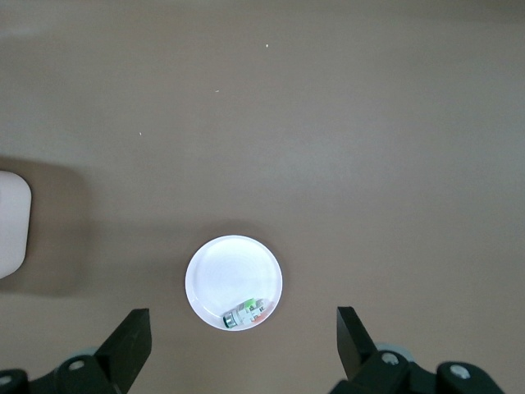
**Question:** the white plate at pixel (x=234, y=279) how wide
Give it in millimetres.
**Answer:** ~186 millimetres.

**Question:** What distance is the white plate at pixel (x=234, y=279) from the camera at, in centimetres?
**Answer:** ~61.7 centimetres.

